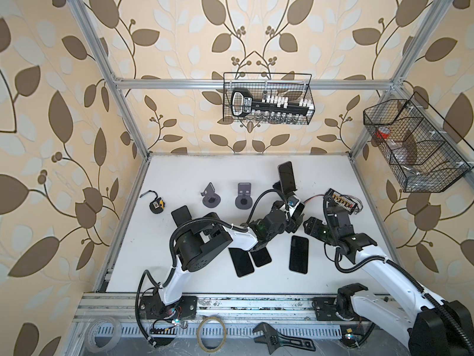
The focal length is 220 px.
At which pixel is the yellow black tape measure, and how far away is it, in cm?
(159, 204), 98.8 cm
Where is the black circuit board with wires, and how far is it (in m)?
(351, 202), 1.012 m
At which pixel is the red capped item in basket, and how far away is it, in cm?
(385, 133), 89.4 cm
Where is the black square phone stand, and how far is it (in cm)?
(181, 215), 88.1 cm
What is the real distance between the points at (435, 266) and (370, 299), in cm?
35.9
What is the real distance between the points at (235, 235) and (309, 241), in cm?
45.7
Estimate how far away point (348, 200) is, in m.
1.017
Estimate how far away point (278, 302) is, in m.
0.768
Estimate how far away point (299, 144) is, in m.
1.215
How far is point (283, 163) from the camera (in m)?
0.961
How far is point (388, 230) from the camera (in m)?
0.988
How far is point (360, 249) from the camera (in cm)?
56.9
